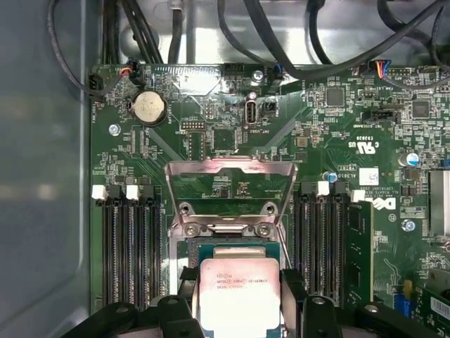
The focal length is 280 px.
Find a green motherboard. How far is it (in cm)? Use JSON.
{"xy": [354, 129], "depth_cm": 18.8}
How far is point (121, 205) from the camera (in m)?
0.178
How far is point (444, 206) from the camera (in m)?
0.178
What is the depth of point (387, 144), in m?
0.188
